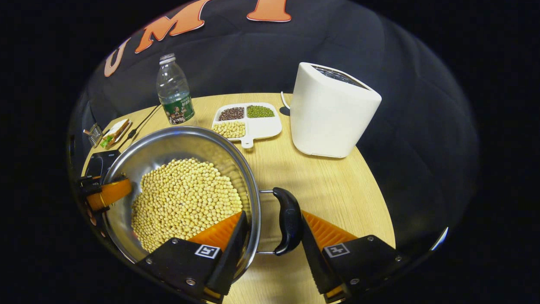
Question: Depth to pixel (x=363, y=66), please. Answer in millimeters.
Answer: roughly 368 mm

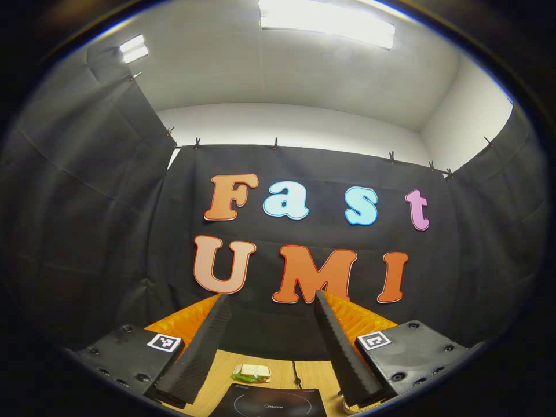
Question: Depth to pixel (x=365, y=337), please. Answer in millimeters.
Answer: roughly 66 mm

